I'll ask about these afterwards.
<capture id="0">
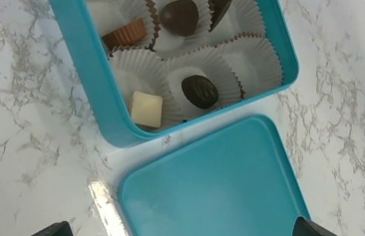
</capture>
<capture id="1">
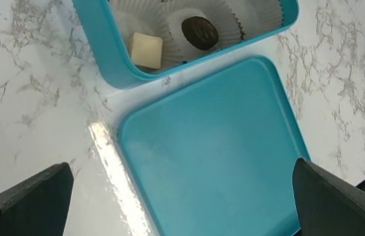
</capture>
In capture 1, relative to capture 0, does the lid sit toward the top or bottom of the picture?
top
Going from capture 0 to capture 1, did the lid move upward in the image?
yes
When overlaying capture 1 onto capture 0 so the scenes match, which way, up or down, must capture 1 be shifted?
down
